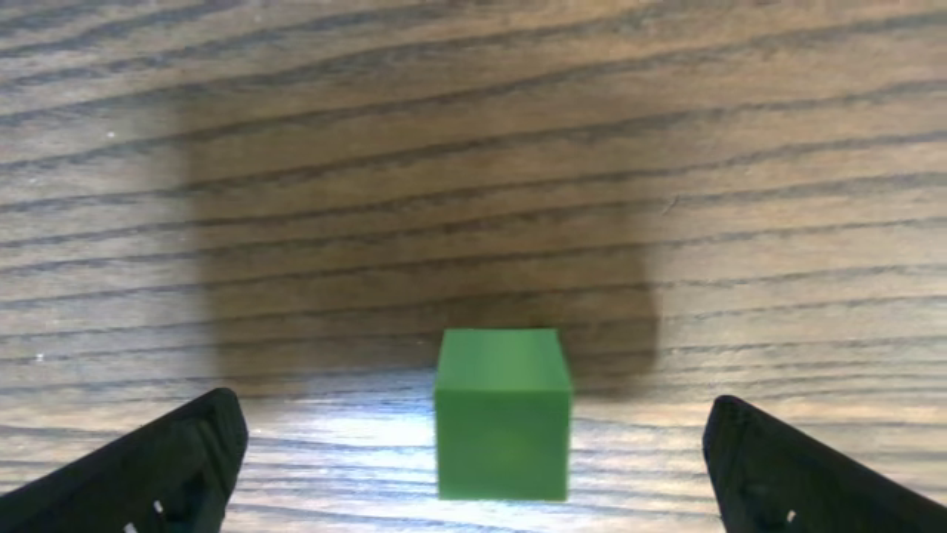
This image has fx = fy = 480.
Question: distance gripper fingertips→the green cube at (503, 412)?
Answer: 1.1 cm

